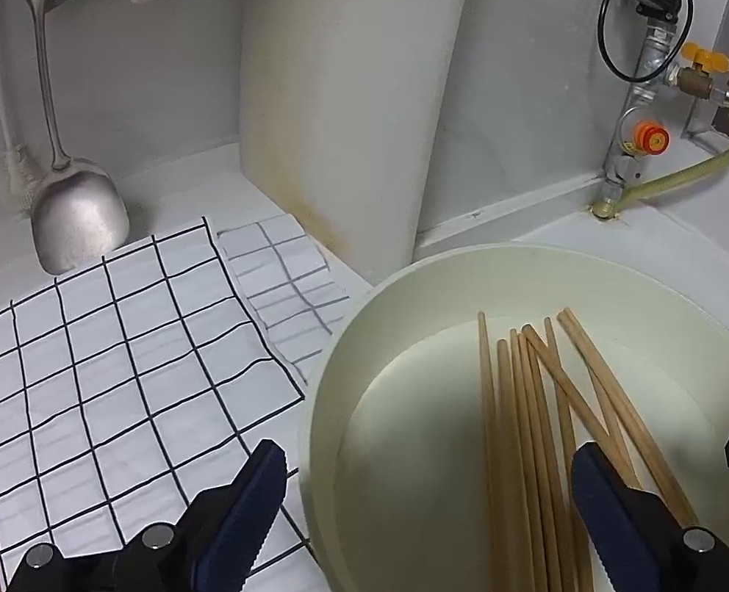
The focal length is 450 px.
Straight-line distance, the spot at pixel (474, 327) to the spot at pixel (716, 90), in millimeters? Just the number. 342
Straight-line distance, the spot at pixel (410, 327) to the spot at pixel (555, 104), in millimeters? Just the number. 256
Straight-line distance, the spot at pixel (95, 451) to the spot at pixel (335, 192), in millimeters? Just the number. 261
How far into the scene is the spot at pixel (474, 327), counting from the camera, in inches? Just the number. 11.6
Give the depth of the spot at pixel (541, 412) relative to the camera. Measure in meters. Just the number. 0.244
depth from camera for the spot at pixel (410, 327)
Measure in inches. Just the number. 10.7
